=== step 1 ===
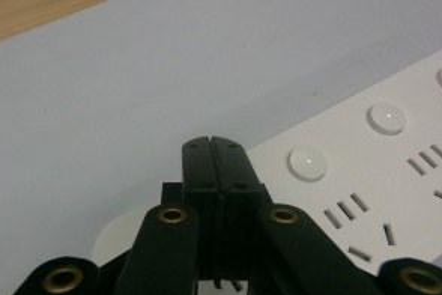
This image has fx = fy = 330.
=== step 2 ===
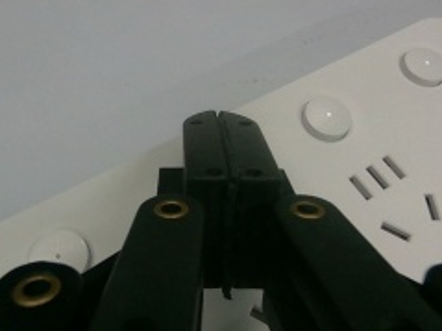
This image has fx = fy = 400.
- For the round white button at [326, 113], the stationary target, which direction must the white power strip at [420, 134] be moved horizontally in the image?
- Left.
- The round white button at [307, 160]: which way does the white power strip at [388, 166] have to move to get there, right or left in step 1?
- Left.
